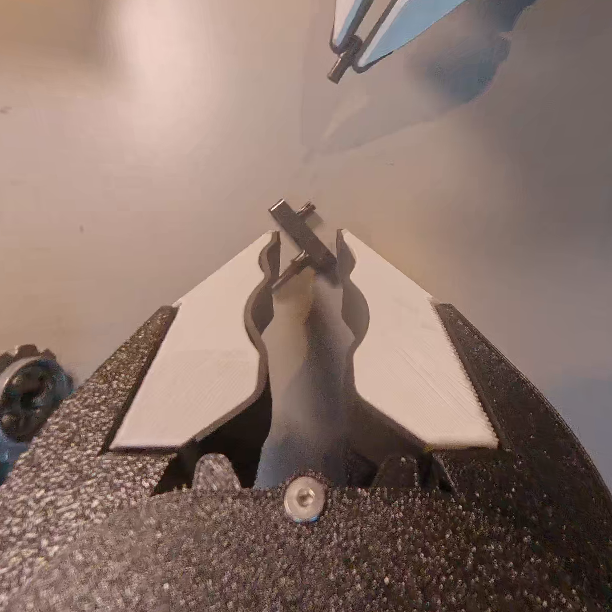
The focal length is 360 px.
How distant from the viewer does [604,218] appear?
0.532ft

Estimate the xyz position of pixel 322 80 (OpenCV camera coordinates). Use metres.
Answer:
(0.009, -0.113, 0.169)

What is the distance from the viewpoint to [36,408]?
142mm

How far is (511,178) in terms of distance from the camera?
0.539 ft

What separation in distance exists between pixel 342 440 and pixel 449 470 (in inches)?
3.94

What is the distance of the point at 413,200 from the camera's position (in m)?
0.16

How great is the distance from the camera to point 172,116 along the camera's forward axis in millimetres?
168

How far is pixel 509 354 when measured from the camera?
15.9cm

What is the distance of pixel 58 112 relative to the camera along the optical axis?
16.9cm

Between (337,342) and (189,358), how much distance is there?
8.8cm

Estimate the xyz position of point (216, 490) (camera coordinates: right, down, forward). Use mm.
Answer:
(-14, 28, 60)

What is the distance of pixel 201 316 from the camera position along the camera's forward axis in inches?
3.66

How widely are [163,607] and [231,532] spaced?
1.0 cm

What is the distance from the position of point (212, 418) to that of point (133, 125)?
0.16m

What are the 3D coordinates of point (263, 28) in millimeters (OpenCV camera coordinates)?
(-21, -143, 171)

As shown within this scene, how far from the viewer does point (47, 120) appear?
16.9cm
